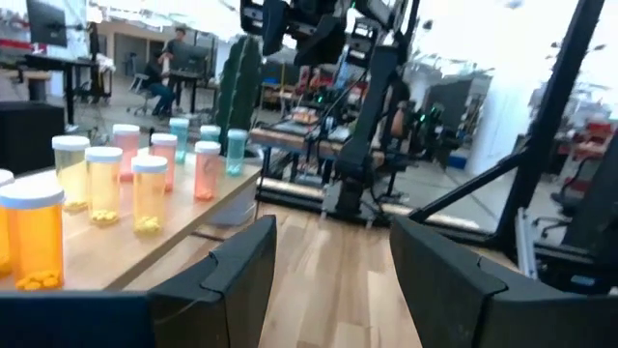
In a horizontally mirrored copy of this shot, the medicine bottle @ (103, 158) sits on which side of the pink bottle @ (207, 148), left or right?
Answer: right
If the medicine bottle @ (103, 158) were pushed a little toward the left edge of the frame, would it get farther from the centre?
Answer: yes
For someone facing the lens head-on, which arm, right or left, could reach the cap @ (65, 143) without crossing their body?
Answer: right
